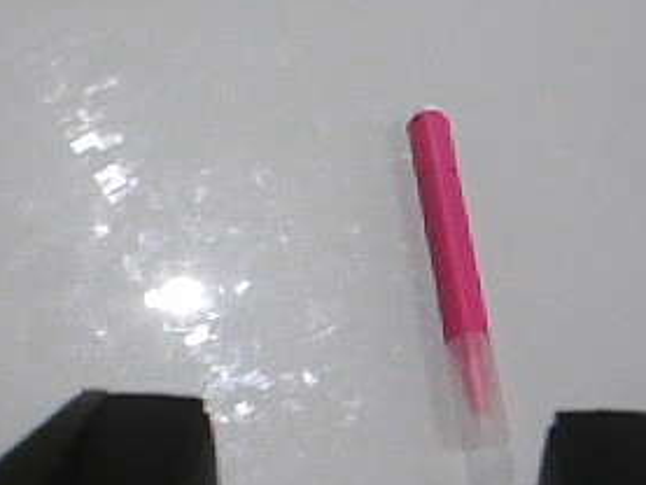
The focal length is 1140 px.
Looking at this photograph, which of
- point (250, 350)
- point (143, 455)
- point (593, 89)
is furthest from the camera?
point (593, 89)

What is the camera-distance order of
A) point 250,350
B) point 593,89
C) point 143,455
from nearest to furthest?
point 143,455 < point 250,350 < point 593,89

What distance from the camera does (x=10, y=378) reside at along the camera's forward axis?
1.250 ft

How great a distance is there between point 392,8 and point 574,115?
8.9 cm

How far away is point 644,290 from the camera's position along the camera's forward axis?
1.296 ft

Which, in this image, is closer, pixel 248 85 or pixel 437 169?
pixel 437 169

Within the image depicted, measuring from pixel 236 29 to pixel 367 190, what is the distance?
9.4cm

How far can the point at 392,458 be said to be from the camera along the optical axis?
14.35 inches

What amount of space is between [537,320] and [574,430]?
0.930 ft

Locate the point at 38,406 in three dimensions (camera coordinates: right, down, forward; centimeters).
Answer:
(-9.1, 5.3, 37.6)

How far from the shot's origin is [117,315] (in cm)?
39.3

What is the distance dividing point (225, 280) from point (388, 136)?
86 millimetres

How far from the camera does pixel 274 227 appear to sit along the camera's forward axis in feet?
1.349

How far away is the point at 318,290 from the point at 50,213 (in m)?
0.101

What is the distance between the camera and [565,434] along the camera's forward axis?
4.35 inches

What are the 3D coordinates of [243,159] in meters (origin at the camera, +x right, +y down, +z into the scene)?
(-0.029, -0.031, 0.427)

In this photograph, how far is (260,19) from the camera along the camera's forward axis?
46.5cm

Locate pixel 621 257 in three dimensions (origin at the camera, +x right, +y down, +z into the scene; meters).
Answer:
(0.106, 0.005, 0.403)

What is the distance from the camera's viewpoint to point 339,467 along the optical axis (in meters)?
0.363

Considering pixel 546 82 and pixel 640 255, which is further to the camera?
pixel 546 82

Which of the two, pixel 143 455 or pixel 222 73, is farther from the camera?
pixel 222 73

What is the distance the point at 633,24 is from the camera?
0.461m

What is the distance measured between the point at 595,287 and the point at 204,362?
0.138 metres
